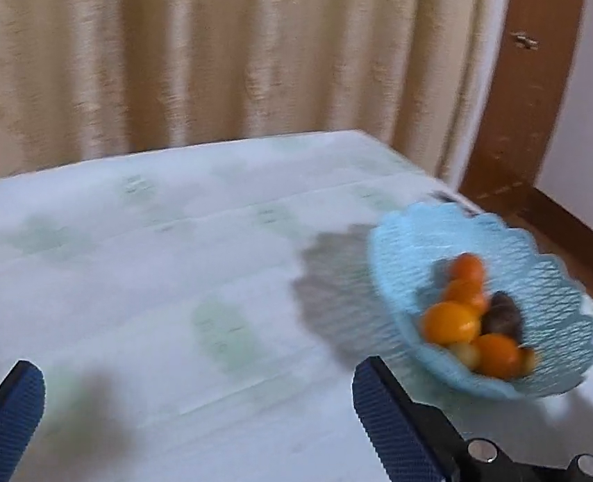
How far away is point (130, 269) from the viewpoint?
32.8 cm

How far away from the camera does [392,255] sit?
1.179ft

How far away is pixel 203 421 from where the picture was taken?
0.23 meters

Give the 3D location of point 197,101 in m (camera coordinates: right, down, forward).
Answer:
(-0.172, -0.255, 0.734)

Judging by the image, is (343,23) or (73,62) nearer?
(73,62)

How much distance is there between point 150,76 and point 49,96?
0.525 ft

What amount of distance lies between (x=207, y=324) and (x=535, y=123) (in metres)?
2.14

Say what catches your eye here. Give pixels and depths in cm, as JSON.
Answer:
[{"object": "light blue lattice basket", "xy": [557, 337], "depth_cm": 31.8}]

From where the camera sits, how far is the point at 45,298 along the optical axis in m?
0.28

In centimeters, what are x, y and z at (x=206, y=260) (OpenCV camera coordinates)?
(-7.6, 1.6, 35.6)

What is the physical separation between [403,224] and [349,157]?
0.23 m

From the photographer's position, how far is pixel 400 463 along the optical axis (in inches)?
3.30

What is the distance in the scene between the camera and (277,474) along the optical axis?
0.22m

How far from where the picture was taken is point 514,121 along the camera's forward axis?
170.6cm

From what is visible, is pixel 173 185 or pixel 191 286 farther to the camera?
pixel 173 185

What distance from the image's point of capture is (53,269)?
307 millimetres

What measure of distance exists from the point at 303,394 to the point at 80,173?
0.31 meters

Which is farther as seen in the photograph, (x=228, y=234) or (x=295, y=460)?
(x=228, y=234)
